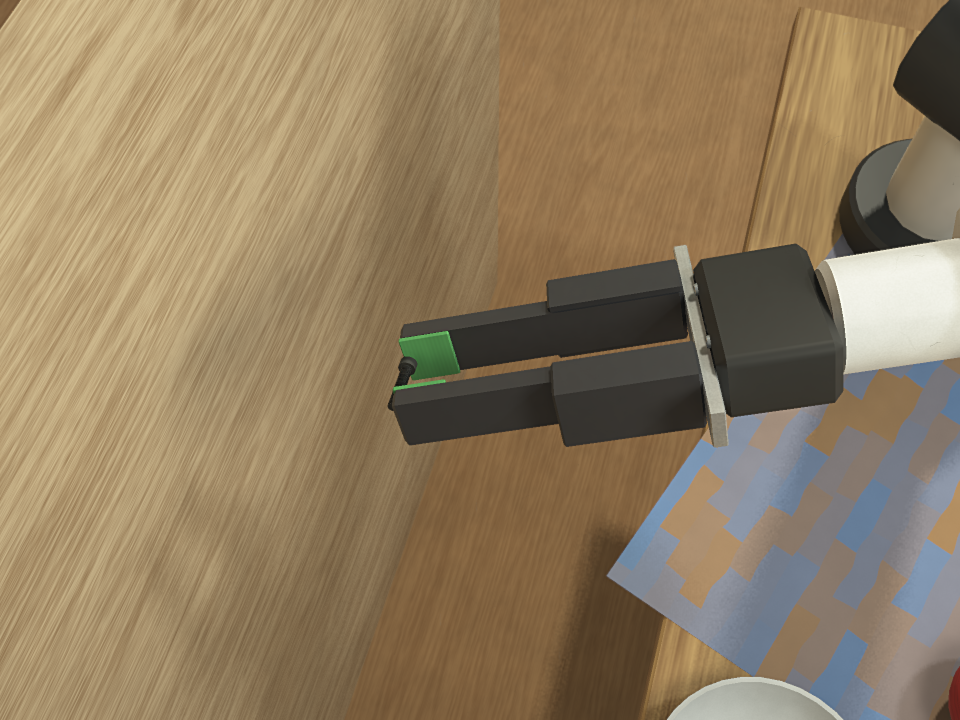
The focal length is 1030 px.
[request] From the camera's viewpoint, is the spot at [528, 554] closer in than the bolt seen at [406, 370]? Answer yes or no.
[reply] No
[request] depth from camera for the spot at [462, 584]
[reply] Approximately 1355 millimetres
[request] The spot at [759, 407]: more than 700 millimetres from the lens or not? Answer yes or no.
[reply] No
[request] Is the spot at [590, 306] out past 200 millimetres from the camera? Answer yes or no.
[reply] Yes
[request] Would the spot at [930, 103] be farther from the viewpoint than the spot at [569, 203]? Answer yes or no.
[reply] No
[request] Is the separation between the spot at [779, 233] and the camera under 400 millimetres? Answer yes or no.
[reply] No
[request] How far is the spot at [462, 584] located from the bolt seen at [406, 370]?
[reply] Approximately 953 millimetres
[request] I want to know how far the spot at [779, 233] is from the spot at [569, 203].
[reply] Approximately 817 millimetres
